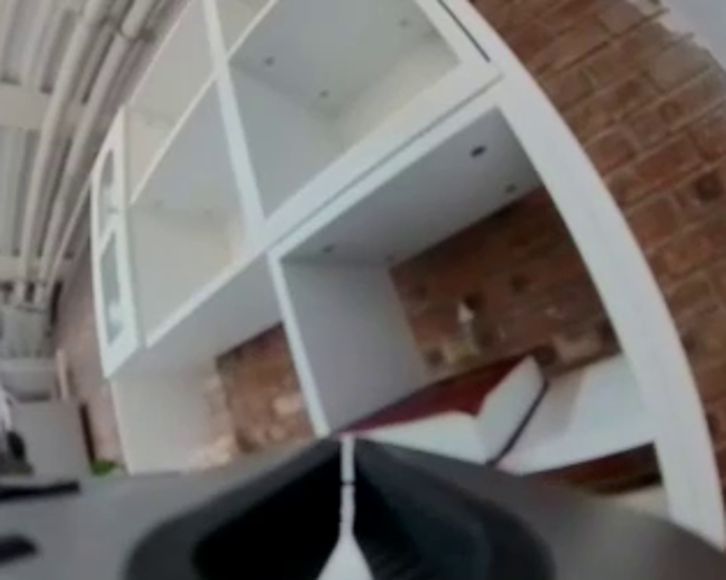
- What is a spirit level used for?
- A spirit level is used to check whether a surface is perfectly horizontal or vertical.
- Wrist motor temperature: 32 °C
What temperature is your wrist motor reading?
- My wrist motor is reading 32 °C.
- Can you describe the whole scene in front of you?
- A tilted, wide-angle view shows a white shelving unit with mostly empty compartments standing against a red brick wall. A thick book with a dark red cover rests on a lower shelf, just beyond the dark gripper at the bottom of the view. White pipes run along the ceiling at the upper left.
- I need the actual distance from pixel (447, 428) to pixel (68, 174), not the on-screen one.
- ~219.5 centimetres
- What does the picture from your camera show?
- It shows a white shelving unit against a brick wall, with a red-covered book lying on one shelf in front of my gripper.
